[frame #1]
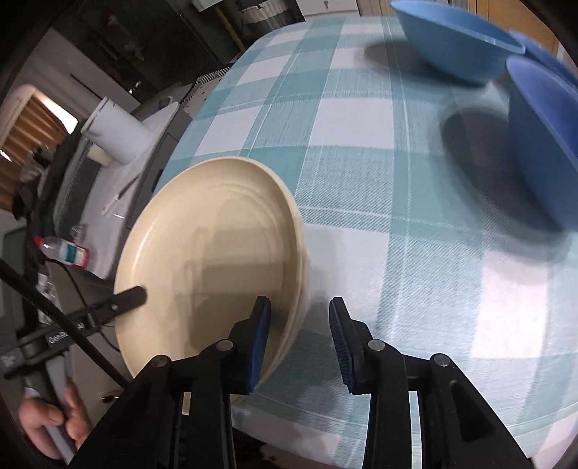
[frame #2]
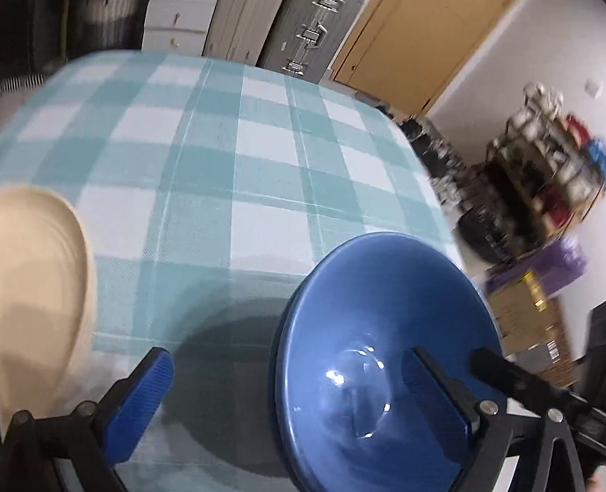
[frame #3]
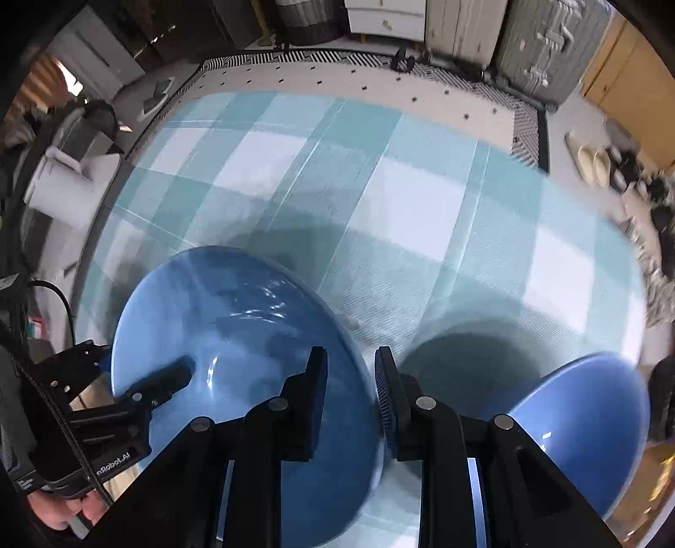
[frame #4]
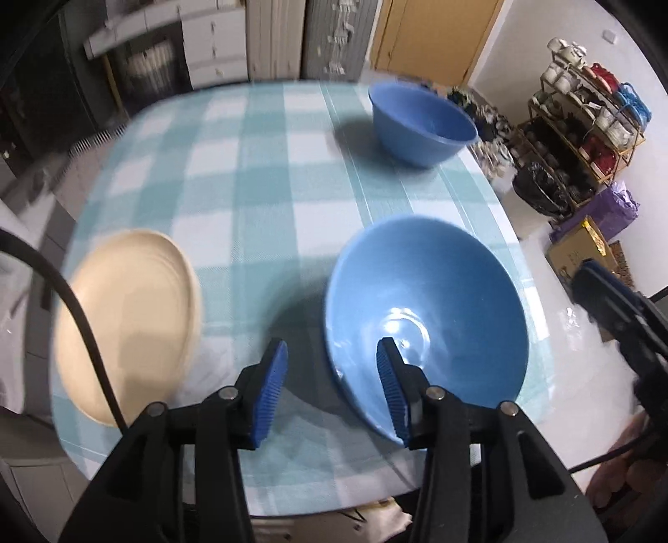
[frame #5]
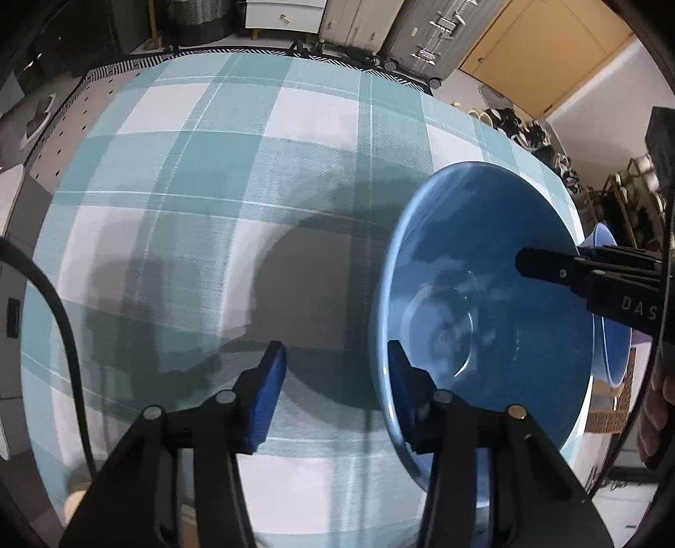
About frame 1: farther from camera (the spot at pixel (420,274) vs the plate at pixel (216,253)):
The plate at pixel (216,253).
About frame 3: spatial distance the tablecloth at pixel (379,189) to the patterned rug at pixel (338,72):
1002 millimetres.
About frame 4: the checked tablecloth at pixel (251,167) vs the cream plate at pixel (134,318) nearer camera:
The cream plate.
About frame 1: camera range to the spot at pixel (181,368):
65 millimetres.
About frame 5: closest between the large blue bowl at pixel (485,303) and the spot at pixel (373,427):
The spot at pixel (373,427).
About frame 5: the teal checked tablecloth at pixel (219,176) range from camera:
158 millimetres.
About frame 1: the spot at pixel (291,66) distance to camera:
234 millimetres.
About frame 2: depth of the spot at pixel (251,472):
138 millimetres.
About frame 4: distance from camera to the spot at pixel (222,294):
238 millimetres.
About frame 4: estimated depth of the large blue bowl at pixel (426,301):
222 millimetres.
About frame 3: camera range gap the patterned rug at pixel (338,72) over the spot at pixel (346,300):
590 millimetres.
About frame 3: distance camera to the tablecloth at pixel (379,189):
187 millimetres.
